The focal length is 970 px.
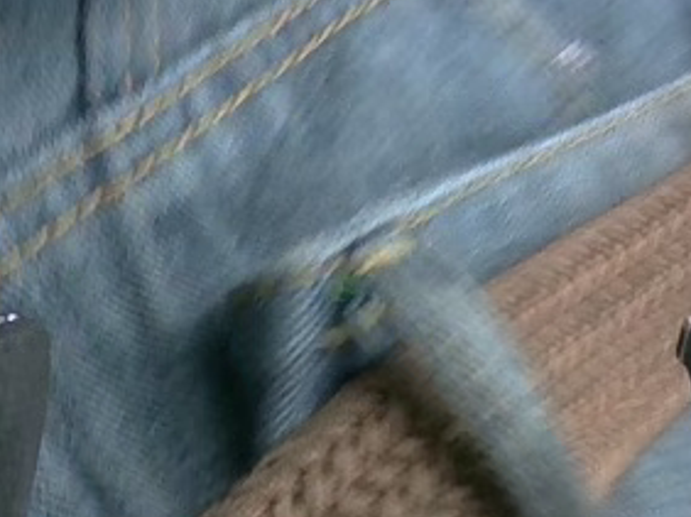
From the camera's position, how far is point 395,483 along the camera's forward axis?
0.335 feet

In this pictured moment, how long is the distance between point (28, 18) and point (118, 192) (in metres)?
0.023

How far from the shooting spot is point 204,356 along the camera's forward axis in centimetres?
11.1

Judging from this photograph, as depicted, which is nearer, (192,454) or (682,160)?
(192,454)

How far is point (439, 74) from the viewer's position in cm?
14.4

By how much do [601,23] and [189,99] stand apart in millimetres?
81

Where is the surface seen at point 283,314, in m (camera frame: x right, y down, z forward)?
(-0.007, 0.006, 0.110)

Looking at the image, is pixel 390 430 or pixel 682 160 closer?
pixel 390 430

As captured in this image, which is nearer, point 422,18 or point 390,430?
point 390,430

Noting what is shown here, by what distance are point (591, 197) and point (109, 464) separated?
0.252 feet

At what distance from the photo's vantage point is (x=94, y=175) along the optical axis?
112 mm

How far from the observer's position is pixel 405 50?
5.61 inches

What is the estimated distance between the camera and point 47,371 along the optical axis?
92mm

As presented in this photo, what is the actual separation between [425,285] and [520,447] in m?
0.021

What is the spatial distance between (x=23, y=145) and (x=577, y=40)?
0.095m

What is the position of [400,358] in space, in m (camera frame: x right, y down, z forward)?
(0.006, 0.011, 0.107)

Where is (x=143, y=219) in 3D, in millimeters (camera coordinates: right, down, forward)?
(-24, -5, 113)

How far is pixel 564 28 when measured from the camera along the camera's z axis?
162 millimetres

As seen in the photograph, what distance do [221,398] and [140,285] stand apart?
1.6 centimetres

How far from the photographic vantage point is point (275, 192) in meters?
0.123

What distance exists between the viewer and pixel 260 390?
0.109 meters
